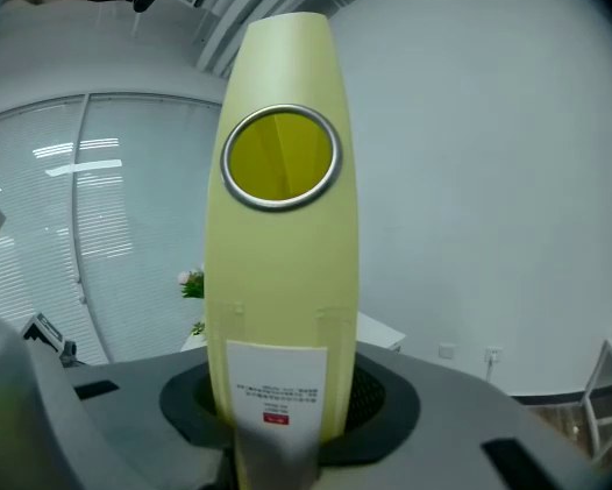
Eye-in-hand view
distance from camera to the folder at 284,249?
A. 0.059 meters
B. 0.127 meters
A.
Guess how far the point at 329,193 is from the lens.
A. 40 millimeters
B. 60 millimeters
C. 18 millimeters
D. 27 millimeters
B.
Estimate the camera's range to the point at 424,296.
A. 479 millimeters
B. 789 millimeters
B.
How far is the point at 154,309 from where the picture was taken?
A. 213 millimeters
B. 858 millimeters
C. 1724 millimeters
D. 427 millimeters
B.
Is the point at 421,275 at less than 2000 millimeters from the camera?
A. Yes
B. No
A.
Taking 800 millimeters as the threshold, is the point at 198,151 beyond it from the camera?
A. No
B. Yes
B.
